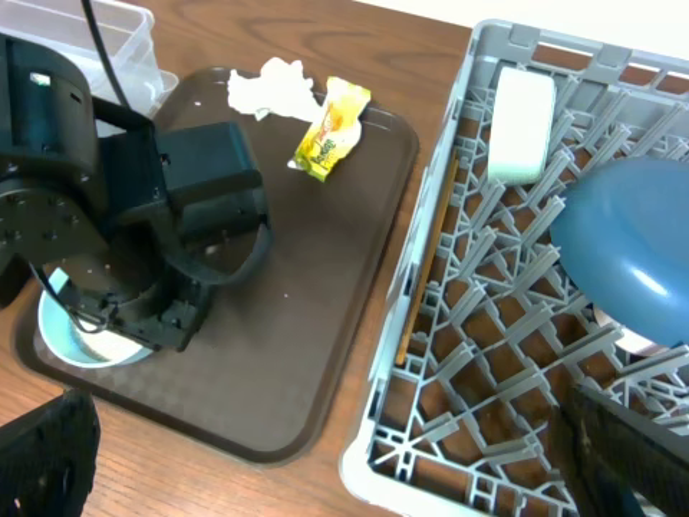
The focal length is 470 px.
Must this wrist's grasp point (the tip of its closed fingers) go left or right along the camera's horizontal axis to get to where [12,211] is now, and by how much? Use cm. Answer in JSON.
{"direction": "left", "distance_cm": 12.7}

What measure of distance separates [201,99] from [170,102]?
0.124 feet

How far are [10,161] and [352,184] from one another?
37.5 centimetres

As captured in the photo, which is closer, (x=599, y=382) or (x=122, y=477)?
(x=122, y=477)

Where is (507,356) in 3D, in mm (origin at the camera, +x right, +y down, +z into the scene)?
(148, 90, 435)

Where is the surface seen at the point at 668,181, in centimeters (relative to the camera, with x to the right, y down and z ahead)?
(28.1, -6.7, 41.8)

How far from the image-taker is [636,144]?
546 millimetres

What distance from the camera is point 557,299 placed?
45.2cm

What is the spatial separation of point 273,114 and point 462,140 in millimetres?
223

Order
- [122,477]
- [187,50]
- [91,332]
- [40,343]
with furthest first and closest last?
1. [187,50]
2. [40,343]
3. [122,477]
4. [91,332]

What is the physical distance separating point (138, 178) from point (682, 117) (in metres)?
0.57

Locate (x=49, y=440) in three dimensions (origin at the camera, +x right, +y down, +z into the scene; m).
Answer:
(-0.050, 0.031, 0.075)

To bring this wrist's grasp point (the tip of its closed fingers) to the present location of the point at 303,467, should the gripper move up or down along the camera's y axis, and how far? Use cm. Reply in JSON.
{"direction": "down", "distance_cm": 13.7}

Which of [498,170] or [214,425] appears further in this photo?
[498,170]

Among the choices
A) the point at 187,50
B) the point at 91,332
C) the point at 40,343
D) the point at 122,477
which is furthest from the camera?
the point at 187,50

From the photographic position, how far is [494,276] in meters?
0.47

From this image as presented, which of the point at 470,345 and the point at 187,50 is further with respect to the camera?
the point at 187,50

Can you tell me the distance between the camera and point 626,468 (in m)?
0.08

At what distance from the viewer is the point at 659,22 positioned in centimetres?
57.6

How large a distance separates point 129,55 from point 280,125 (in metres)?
0.17

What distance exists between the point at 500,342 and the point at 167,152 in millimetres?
333

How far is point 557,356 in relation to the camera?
0.44 m

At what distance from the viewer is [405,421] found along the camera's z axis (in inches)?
15.79

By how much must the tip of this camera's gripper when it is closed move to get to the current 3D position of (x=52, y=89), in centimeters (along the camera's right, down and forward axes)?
(-12.1, -10.7, 9.8)

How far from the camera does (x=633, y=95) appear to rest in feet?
1.73

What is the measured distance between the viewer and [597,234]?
38.8 cm

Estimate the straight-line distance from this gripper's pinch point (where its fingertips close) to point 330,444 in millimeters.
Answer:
321
